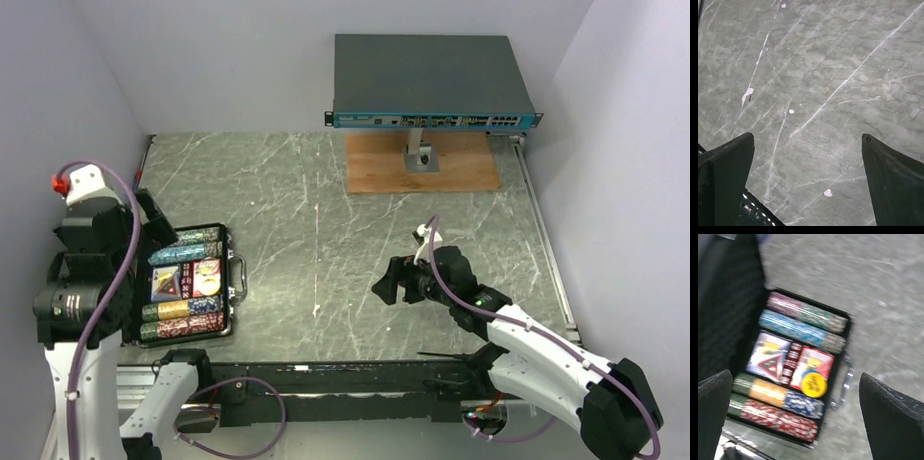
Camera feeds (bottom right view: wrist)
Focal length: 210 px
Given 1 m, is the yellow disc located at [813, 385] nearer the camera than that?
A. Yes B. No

A. Yes

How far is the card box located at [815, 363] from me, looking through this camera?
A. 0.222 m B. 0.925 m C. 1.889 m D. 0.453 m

D. 0.453 m

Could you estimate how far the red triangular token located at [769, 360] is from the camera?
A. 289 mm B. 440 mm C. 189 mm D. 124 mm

B. 440 mm

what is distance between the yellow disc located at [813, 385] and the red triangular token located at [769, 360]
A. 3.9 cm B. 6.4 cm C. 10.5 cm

C. 10.5 cm

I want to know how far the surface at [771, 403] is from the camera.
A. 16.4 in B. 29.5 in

A. 16.4 in

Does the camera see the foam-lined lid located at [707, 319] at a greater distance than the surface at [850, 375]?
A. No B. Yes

A. No

